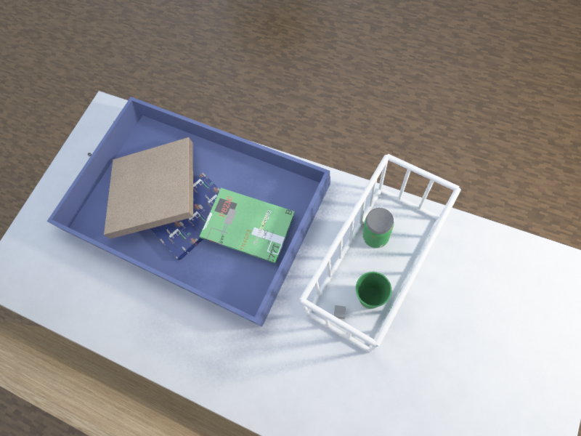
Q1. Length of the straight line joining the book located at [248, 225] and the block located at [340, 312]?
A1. Best guess: 305 millimetres.

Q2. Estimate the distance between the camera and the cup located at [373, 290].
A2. Somewhere near 1011 millimetres.

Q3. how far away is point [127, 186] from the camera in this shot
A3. About 1121 millimetres from the camera.

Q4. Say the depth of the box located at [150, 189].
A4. I'd estimate 1094 millimetres.

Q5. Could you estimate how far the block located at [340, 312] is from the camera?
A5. Roughly 981 millimetres.

